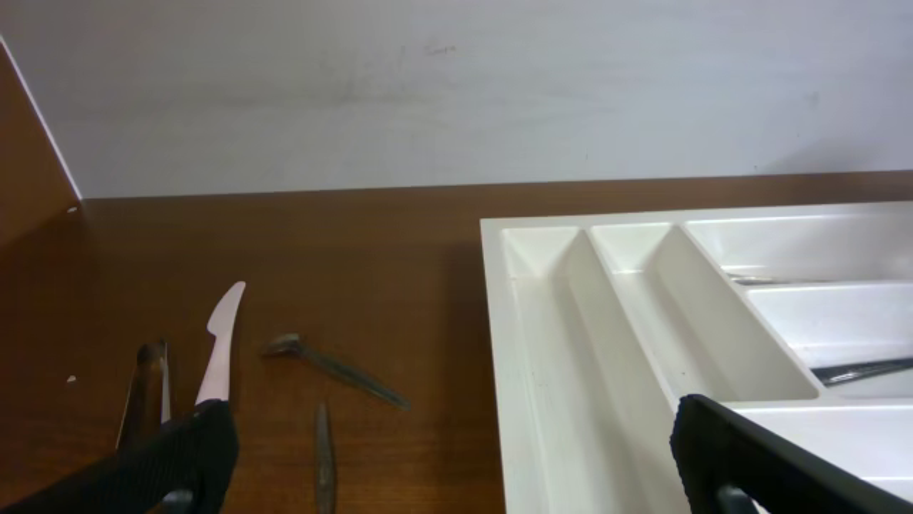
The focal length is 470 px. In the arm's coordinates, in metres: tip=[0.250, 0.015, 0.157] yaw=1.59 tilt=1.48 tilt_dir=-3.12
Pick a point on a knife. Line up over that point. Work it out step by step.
Knife: at (218, 343)
Spot straight below the gripper: below the picture
Gap right in the picture ≈ -0.196 m
Gap up in the picture ≈ 0.213 m
Picture right, in the arm's axes = (cos(yaw), sin(yaw)) = (cos(1.59), sin(1.59)) = (-0.019, 1.000)
Picture up, in the arm's axes = (-sin(yaw), cos(yaw)) = (-1.000, -0.019)
Move = gap right × picture right + gap up × picture up = -0.196 × (-0.019, 1.000) + 0.213 × (-1.000, -0.019) = (-0.209, -0.200) m
Target = tip + move = (0.250, 0.015) + (-0.209, -0.200) = (0.041, -0.185) m
Length of the move = √((-0.209)² + (-0.200)²) = 0.289 m
Already lined up (within 0.02 m)? 0.289 ≥ 0.02, so no
